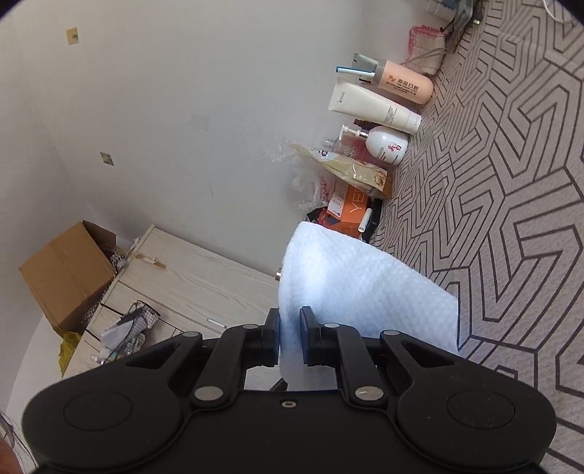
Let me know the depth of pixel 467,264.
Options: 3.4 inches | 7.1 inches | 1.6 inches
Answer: 7.1 inches
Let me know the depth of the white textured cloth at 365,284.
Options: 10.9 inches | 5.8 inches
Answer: 5.8 inches
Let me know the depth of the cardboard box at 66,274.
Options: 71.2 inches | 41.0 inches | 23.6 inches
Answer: 41.0 inches
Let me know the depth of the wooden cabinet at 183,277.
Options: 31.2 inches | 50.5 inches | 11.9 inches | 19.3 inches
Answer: 50.5 inches
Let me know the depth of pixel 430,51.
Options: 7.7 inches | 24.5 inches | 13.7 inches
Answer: 13.7 inches
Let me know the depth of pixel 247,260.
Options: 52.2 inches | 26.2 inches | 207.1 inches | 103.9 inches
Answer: 52.2 inches
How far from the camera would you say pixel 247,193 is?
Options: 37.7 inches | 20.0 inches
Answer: 37.7 inches
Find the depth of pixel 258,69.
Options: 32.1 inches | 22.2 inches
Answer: 22.2 inches
